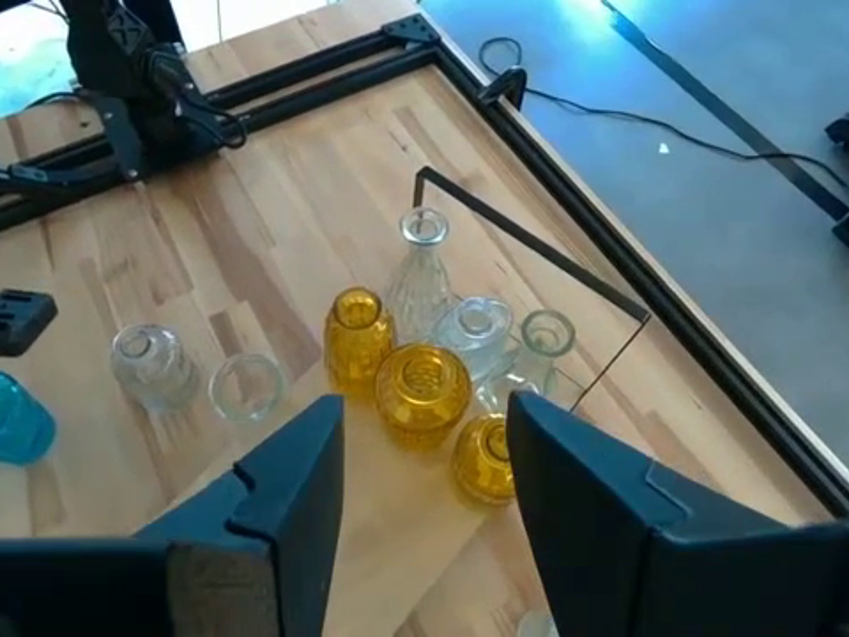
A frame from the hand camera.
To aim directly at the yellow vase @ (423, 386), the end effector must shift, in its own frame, down.
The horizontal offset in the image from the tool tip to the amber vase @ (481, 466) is 62 millimeters right.
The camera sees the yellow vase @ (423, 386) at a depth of 411 millimeters.
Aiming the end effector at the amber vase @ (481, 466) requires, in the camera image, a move down.
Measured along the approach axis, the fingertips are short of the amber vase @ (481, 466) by 235 millimeters.
